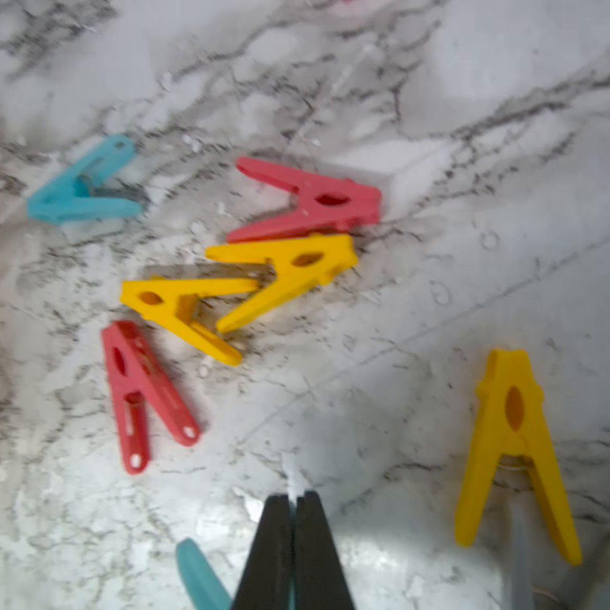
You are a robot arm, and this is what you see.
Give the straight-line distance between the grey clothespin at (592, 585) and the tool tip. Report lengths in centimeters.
8.8

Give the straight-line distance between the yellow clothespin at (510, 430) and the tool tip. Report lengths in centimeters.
6.4

